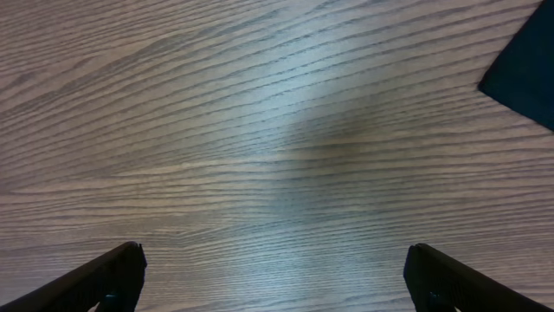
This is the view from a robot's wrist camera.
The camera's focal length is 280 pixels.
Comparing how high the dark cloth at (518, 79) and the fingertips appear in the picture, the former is higher.
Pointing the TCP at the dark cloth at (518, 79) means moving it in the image up.
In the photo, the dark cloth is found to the right of the gripper.
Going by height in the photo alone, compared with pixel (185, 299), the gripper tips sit higher.
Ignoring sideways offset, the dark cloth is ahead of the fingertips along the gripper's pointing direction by 0.155 m.
